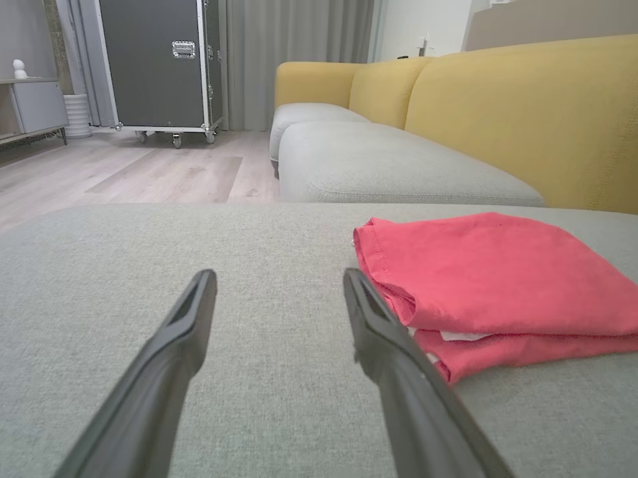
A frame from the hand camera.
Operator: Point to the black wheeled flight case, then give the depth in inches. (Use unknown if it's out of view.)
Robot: x=158, y=62, 87.0 inches
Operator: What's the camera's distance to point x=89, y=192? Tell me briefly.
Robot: The estimated depth of point x=89, y=192 from the camera is 58.2 inches.
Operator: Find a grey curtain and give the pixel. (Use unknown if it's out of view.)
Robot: x=297, y=33
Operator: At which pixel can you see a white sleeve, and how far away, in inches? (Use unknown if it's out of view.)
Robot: unknown
